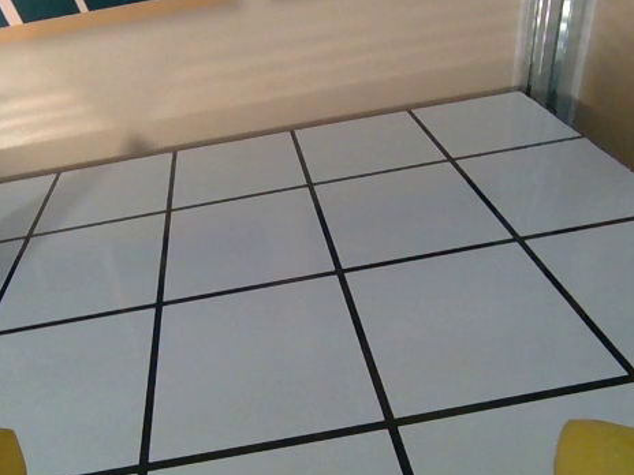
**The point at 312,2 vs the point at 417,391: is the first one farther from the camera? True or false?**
True

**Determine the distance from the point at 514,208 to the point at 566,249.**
5 cm

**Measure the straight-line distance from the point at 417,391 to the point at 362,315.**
5 cm

